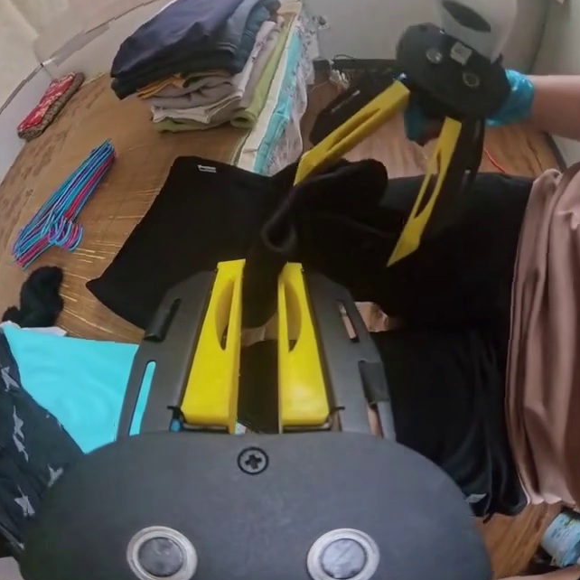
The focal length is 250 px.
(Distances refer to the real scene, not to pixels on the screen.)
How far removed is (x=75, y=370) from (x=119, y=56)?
0.68m

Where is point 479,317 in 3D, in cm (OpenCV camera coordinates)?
(22.4, 3.8, 25.9)

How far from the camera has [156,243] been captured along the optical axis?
430 mm

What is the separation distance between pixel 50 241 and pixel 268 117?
2.056ft

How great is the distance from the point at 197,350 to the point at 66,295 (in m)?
0.63

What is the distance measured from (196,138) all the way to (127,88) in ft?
0.72

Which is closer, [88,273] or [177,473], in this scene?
[177,473]

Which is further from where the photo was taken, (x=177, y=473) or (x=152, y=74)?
(x=152, y=74)

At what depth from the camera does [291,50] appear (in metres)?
0.66

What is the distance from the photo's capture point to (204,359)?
7.6 cm

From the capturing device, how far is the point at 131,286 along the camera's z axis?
15.96 inches

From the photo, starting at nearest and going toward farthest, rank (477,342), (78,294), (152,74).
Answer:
1. (477,342)
2. (152,74)
3. (78,294)

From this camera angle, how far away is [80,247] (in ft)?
1.65

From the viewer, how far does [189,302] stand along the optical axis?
92mm

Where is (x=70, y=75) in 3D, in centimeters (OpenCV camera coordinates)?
(-161.3, -156.2, 97.4)

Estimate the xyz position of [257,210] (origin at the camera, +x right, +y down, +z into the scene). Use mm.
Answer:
(-52, -133, 408)

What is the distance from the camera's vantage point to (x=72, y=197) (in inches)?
19.75

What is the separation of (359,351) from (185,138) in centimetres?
68.7

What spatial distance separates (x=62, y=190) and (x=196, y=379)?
847mm

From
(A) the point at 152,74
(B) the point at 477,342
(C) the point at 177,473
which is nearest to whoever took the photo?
(C) the point at 177,473

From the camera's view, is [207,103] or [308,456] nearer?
[308,456]

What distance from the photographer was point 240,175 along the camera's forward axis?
430mm

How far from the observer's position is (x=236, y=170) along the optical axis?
0.44 meters
